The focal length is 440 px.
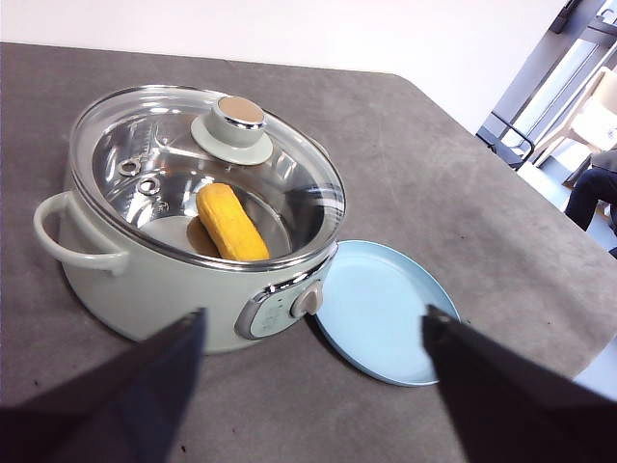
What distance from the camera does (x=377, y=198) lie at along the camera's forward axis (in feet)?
2.33

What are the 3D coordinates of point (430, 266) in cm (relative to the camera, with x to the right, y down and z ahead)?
(16.6, 5.0, 63.3)

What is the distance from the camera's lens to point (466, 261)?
673mm

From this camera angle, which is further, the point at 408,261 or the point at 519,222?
the point at 519,222

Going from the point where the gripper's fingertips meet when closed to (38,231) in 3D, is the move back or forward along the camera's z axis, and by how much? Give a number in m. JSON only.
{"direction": "forward", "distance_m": 0.163}

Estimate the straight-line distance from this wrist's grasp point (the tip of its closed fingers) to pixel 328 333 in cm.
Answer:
32.7

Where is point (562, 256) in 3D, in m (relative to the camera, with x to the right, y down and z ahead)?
(0.446, 0.043, 0.797)

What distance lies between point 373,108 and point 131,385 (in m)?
0.94

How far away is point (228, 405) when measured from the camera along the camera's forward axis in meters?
0.38

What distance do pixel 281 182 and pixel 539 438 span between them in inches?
16.91

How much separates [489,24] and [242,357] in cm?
122.8

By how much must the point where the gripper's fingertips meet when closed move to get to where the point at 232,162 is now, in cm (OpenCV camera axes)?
(-6.7, -8.4, 22.3)

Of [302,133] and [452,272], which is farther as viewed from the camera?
[452,272]

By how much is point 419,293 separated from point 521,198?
474 mm

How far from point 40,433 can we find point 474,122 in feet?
5.88

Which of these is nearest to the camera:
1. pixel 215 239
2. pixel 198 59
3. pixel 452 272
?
pixel 215 239

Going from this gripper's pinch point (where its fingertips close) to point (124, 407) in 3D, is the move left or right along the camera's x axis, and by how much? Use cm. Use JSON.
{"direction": "left", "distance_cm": 3.7}

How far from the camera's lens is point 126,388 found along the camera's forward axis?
86mm

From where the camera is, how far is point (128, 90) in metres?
0.42

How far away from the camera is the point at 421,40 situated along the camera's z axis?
1.14 metres

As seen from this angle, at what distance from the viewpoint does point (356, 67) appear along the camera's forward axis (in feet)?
3.56

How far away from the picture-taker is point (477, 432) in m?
0.10

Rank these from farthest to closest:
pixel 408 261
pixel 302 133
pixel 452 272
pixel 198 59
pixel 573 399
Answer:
1. pixel 198 59
2. pixel 452 272
3. pixel 408 261
4. pixel 302 133
5. pixel 573 399

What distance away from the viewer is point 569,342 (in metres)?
0.62

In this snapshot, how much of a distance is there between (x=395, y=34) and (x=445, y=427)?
931 millimetres

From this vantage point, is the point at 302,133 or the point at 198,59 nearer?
the point at 302,133

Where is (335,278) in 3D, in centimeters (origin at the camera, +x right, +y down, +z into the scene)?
(2.5, 5.6, 53.2)
